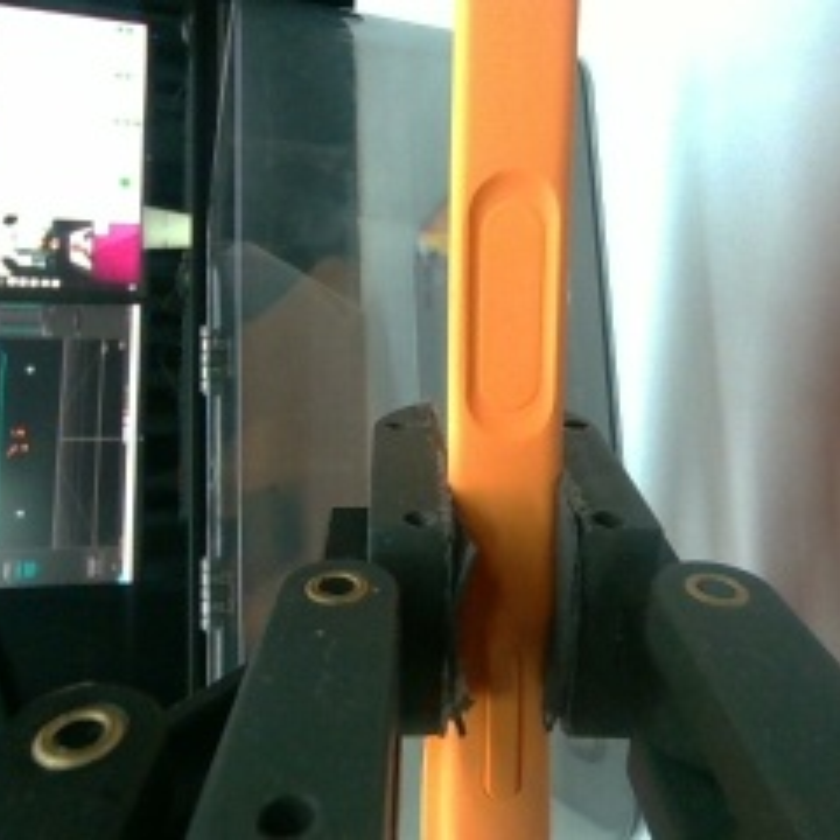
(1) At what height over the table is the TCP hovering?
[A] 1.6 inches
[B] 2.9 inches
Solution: [B]
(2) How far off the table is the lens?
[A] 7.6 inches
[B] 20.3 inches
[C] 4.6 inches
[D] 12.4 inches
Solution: [C]
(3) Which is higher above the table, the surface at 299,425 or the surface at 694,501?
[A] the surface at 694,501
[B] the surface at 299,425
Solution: [B]
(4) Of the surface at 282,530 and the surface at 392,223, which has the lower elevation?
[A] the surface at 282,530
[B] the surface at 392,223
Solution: [B]
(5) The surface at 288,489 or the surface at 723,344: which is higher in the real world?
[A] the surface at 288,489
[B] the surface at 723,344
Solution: [A]
